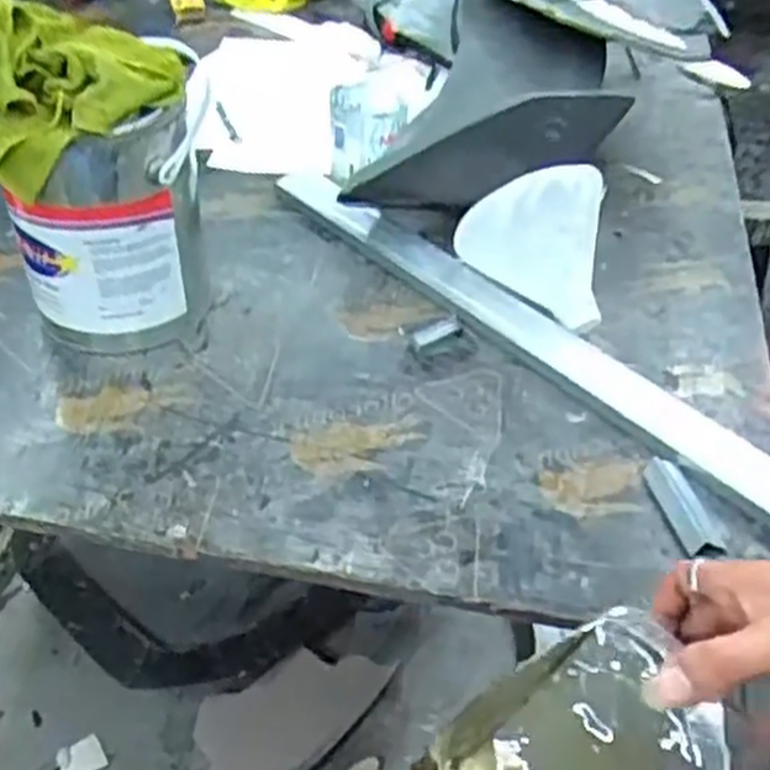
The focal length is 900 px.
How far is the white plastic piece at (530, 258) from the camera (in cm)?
84.4
